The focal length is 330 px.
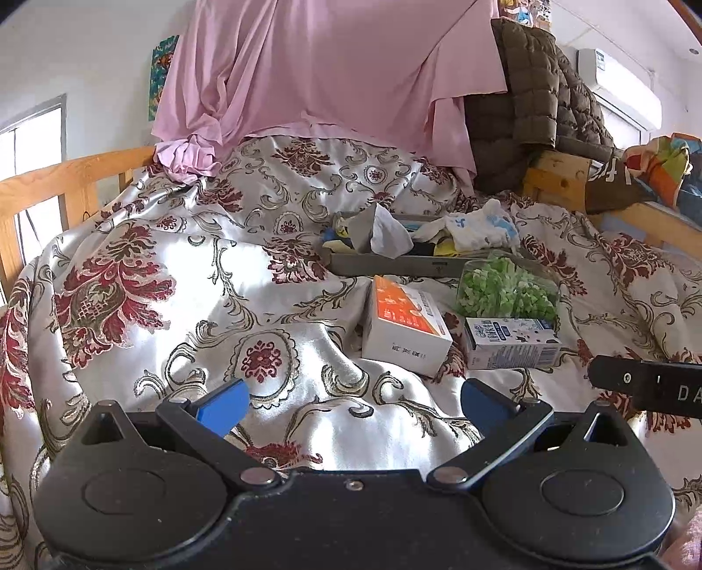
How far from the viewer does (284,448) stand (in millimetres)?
205

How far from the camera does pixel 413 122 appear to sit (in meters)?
1.065

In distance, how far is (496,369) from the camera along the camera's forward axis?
13.18 inches

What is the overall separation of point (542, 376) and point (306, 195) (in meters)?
0.605

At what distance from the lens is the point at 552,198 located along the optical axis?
0.770 m

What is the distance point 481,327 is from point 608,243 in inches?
15.12

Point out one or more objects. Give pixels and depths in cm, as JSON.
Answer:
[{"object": "floral satin bedspread", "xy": [198, 281], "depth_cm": 33.7}, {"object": "brown quilted jacket", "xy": [540, 101], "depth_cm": 70.2}, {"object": "orange-white box", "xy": [404, 325], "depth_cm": 30.0}, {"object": "pink sheet", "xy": [334, 75], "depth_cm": 99.7}, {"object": "grey-white cloth", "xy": [386, 233], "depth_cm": 47.3}, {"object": "white-blue cloth", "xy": [478, 226], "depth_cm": 51.3}]

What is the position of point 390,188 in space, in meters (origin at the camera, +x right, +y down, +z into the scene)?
(0.086, -0.281, 0.771)

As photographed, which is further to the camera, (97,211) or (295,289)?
(97,211)

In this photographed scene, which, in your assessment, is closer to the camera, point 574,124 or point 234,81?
point 574,124

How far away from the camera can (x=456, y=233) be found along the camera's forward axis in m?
0.518

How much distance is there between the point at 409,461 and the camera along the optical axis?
0.199 m

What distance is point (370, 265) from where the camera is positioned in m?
0.496

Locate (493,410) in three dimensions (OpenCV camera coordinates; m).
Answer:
(0.050, 0.039, 0.108)

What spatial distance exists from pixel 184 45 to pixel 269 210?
0.938m

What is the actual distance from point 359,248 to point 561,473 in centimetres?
45.0

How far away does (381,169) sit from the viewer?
2.704 ft

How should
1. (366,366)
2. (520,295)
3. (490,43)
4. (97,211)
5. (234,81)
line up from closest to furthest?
(366,366), (520,295), (97,211), (490,43), (234,81)
